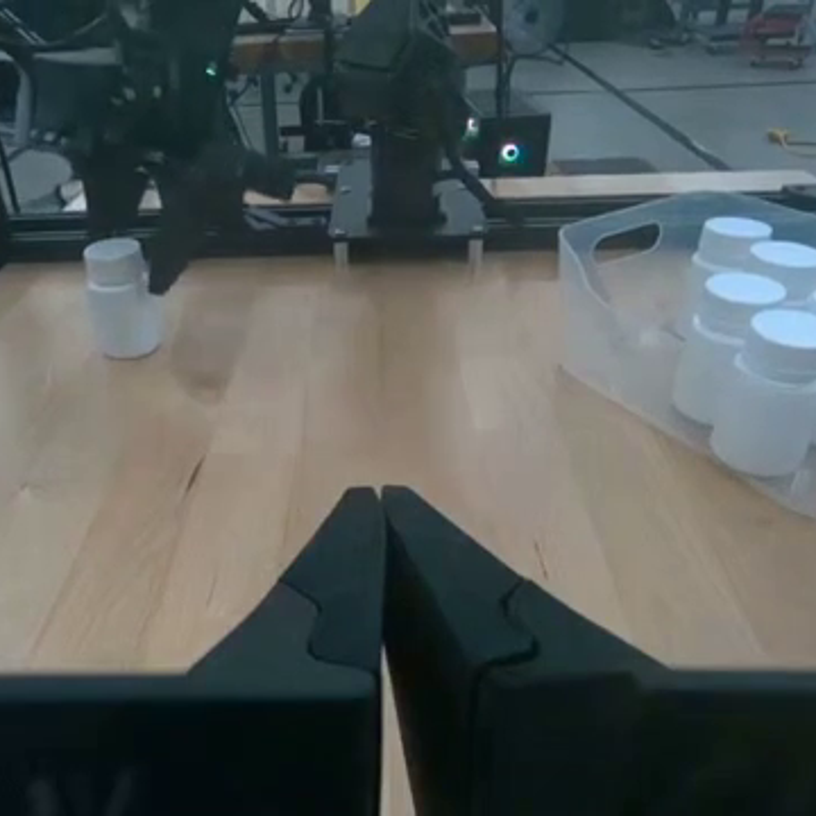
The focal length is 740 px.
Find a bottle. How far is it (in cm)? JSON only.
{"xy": [765, 420], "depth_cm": 34.0}
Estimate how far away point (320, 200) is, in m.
0.710
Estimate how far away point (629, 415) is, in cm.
40.3
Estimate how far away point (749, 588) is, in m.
0.299
